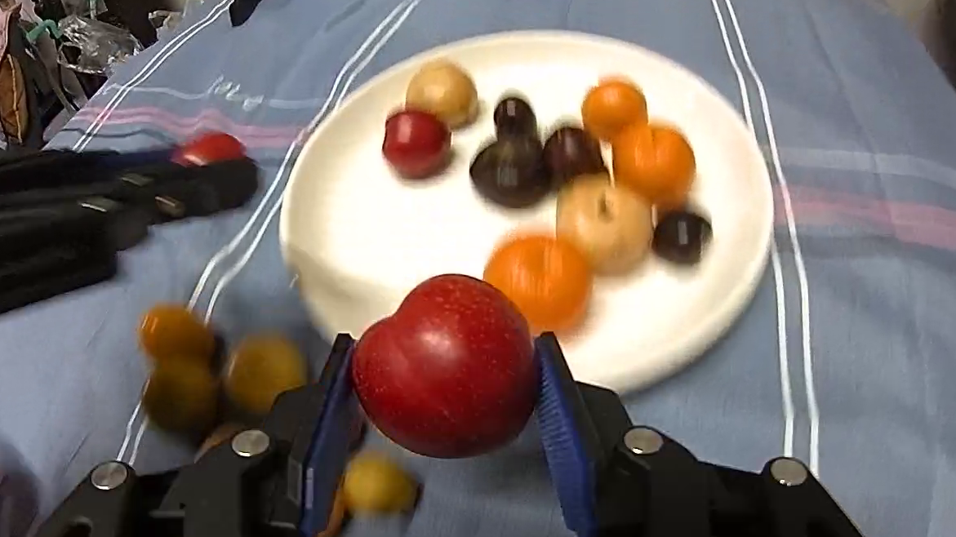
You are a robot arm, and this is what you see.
<question>Is it wrong to say the orange fruit at (544, 273) isn't to the left of the small red tomato at (208, 148)?</question>
<answer>no</answer>
<question>Which way should the camera pan to push the small red tomato at (208, 148) further from the centre of the view, left or right?</question>
<answer>right</answer>
<question>Of the big red fruit at (444, 377) and the orange fruit at (544, 273), is the orange fruit at (544, 273) the one that isn't nearer the camera?</question>
<answer>yes</answer>
